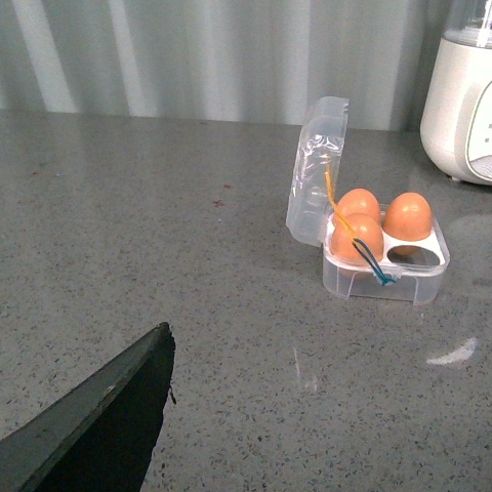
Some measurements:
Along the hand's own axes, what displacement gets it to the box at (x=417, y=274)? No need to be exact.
Right: 8 cm, down: 10 cm, forward: 18 cm

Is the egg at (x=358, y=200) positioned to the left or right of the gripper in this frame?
Right

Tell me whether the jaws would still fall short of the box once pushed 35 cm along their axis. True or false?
False

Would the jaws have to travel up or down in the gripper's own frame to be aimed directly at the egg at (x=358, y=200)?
Down

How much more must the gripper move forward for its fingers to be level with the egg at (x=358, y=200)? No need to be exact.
Roughly 24 cm

